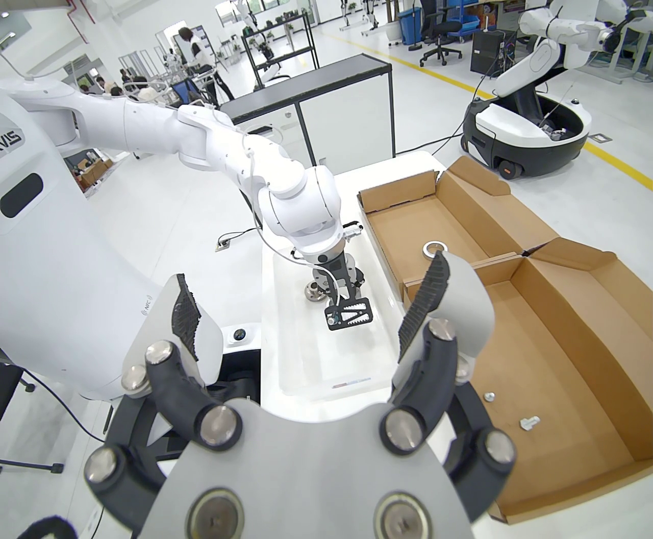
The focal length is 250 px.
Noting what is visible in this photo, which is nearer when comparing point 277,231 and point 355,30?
point 277,231

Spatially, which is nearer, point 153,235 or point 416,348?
point 416,348

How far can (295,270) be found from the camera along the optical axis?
0.620m

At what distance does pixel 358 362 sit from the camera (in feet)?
1.414

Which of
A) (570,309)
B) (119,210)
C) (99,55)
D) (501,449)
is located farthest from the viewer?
(99,55)

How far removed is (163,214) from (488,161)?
2.991 meters

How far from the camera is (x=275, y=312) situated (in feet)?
1.775

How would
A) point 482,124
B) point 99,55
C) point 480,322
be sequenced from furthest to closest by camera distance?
1. point 99,55
2. point 482,124
3. point 480,322

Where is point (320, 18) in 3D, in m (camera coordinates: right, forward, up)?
(0.104, 5.143, 5.306)

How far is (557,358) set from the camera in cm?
34.8

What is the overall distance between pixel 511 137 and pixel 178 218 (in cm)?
277.8

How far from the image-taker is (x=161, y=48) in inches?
177.93

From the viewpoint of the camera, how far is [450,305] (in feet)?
0.268

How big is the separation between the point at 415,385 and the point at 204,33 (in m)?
6.302

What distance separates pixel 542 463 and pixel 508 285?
281 mm

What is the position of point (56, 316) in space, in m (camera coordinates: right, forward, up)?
(-0.342, 0.306, -0.076)

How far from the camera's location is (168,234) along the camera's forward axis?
2.300 m

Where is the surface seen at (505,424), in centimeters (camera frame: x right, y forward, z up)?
(26.2, 31.6, -22.8)

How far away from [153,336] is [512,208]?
2.663ft

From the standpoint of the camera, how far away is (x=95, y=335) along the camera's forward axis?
0.346m

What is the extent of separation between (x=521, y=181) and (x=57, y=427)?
3194 millimetres

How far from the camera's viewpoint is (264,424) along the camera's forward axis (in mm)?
58

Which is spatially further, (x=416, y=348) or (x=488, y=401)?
(x=488, y=401)
